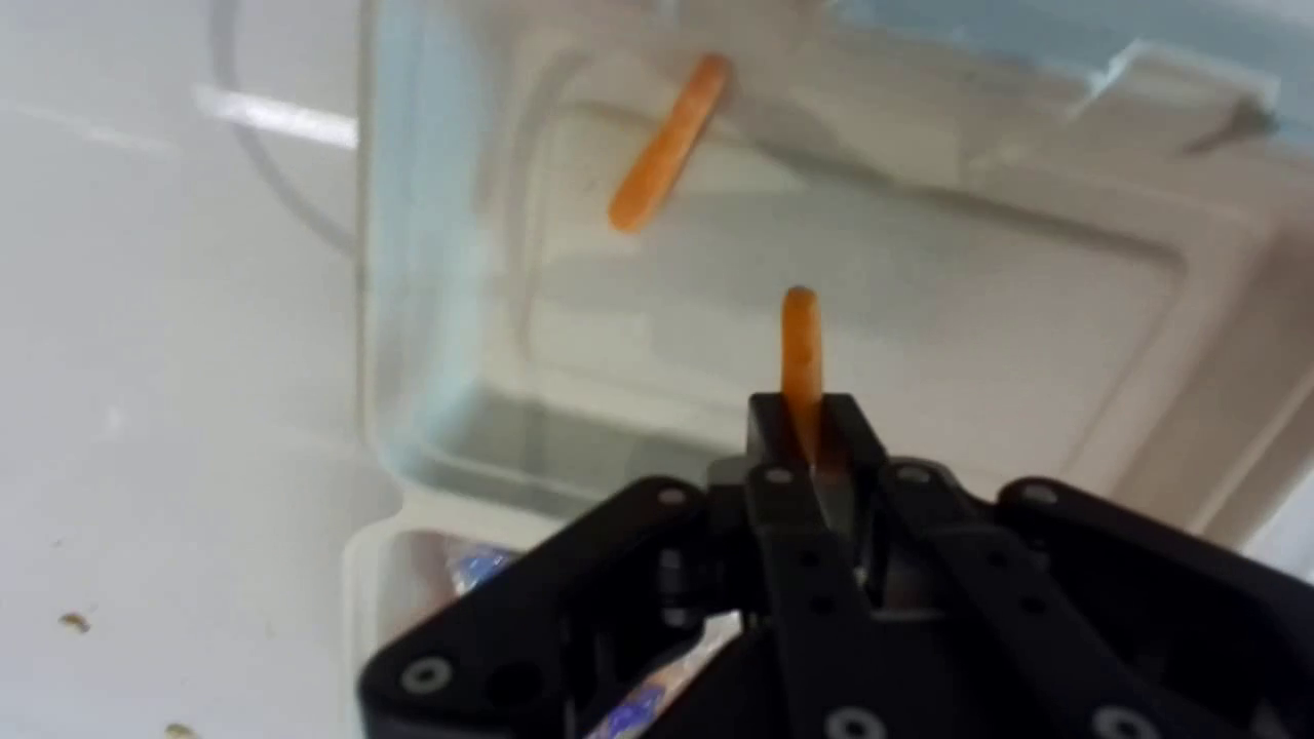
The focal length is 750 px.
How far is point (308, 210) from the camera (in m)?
0.209
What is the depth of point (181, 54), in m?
0.189
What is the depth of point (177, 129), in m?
0.201
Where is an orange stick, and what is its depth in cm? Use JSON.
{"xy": [650, 181], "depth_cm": 17.8}
